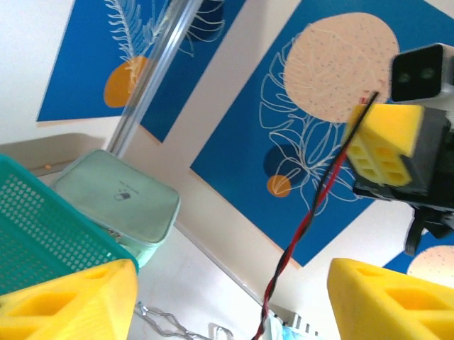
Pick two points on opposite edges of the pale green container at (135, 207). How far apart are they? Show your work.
Actual size ≈ 26.7 cm
Edges: (79, 158), (166, 236)
Size in pixels = √((166 - 79)² + (236 - 158)²) = 117 px
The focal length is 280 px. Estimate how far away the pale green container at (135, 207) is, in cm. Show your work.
Depth = focal length · actual size / size in pixels = 280 · 26.7 / 117 = 63.9 cm
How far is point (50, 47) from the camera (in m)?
0.505
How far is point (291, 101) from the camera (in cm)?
66.7
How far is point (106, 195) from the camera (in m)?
0.601
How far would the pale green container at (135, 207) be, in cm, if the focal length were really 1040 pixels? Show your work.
Depth = focal length · actual size / size in pixels = 1040 · 26.7 / 117 = 237.3 cm
